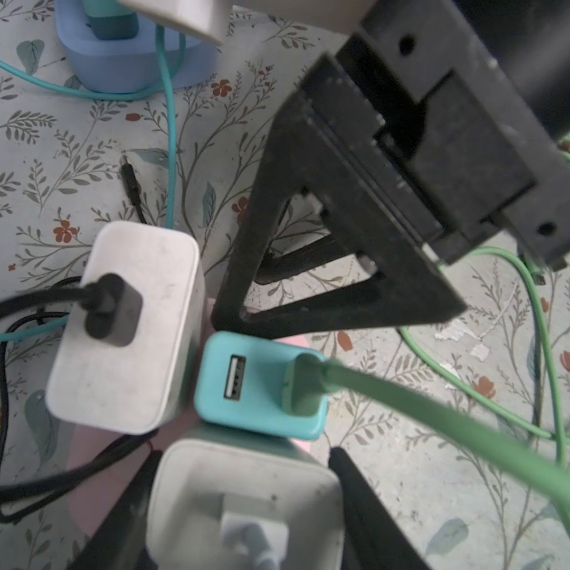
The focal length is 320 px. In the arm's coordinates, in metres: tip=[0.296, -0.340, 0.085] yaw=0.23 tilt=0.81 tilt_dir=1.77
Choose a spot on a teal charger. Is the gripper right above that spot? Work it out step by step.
Teal charger: pixel (257, 385)
Going straight down, the gripper lands at: (241, 469)
Error right in the picture ≈ 0.005 m
Error up in the picture ≈ 0.021 m
Picture right, in the arm's axes = (cos(yaw), sin(yaw)) = (cos(0.23), sin(0.23)) = (0.974, 0.228)
Picture up, in the arm's axes = (-sin(yaw), cos(yaw)) = (-0.228, 0.974)
Move = error right * picture right + error up * picture up = 0.005 * (0.974, 0.228) + 0.021 * (-0.228, 0.974) = (0.000, 0.022) m
New position = tip + move = (0.296, -0.340) + (0.000, 0.022) = (0.296, -0.318) m
Distance to move = sqrt(0.000^2 + 0.022^2) = 0.022 m
Lined up (within 0.02 m)? 0.022 >= 0.02, so no
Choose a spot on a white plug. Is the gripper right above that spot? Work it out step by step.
White plug: pixel (242, 504)
Going straight down, the gripper lands at: (241, 469)
Error right in the picture ≈ -0.001 m
Error up in the picture ≈ -0.003 m
Picture right, in the arm's axes = (cos(yaw), sin(yaw)) = (cos(0.23), sin(0.23)) = (0.974, 0.228)
Picture up, in the arm's axes = (-sin(yaw), cos(yaw)) = (-0.228, 0.974)
Move = error right * picture right + error up * picture up = -0.001 * (0.974, 0.228) + (-0.003) * (-0.228, 0.974) = (0.000, -0.003) m
New position = tip + move = (0.296, -0.340) + (0.000, -0.003) = (0.296, -0.343) m
Distance to move = sqrt(0.000^2 + (-0.003)^2) = 0.003 m
Lined up (within 0.02 m)? 0.003 < 0.02, so yes
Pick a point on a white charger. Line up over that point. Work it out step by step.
White charger: pixel (116, 388)
Going straight down, the gripper lands at: (241, 469)
Error right in the picture ≈ -0.033 m
Error up in the picture ≈ 0.021 m
Picture right, in the arm's axes = (cos(yaw), sin(yaw)) = (cos(0.23), sin(0.23)) = (0.974, 0.228)
Picture up, in the arm's axes = (-sin(yaw), cos(yaw)) = (-0.228, 0.974)
Move = error right * picture right + error up * picture up = -0.033 * (0.974, 0.228) + 0.021 * (-0.228, 0.974) = (-0.037, 0.013) m
New position = tip + move = (0.296, -0.340) + (-0.037, 0.013) = (0.259, -0.327) m
Distance to move = sqrt((-0.037)^2 + 0.013^2) = 0.039 m
Lined up already (within 0.02 m)? 0.039 >= 0.02, so no
